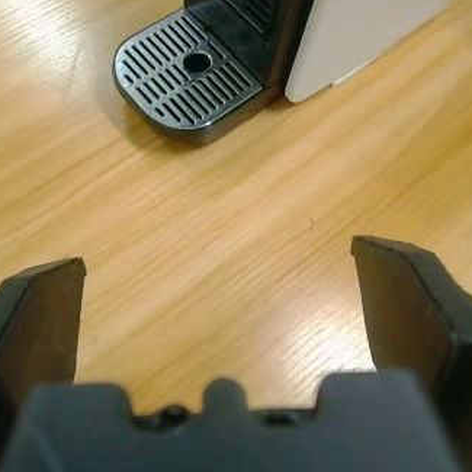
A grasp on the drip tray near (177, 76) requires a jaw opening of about 86 millimetres.
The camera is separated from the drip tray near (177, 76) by 276 millimetres.
